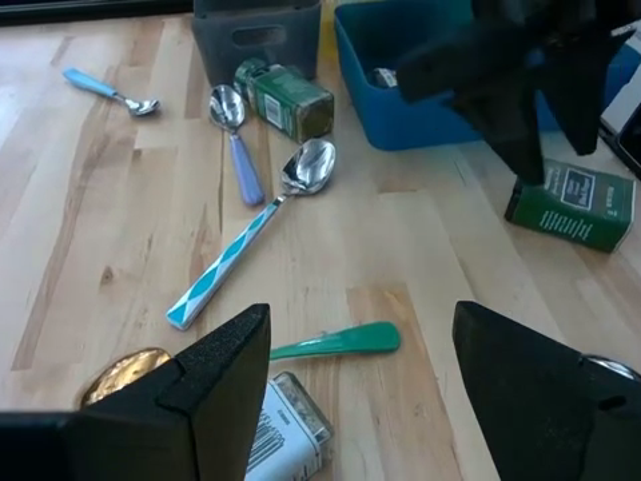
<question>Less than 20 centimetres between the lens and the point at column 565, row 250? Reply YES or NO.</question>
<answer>NO</answer>
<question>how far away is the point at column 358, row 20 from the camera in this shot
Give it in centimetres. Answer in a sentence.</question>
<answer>In camera coordinates, the point at column 358, row 20 has a depth of 48.6 centimetres.</answer>
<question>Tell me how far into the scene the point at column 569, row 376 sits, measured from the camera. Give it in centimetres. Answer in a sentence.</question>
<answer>The range from the camera to the point at column 569, row 376 is 6.7 centimetres.</answer>
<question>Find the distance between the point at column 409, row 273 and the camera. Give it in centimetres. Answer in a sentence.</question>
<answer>The point at column 409, row 273 is at a depth of 31.4 centimetres.</answer>
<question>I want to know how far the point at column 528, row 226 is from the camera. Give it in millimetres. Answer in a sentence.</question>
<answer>The camera sees the point at column 528, row 226 at a depth of 336 millimetres.</answer>
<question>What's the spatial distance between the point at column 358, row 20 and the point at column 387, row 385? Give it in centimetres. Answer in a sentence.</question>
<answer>The Euclidean distance from the point at column 358, row 20 to the point at column 387, row 385 measures 40.4 centimetres.</answer>
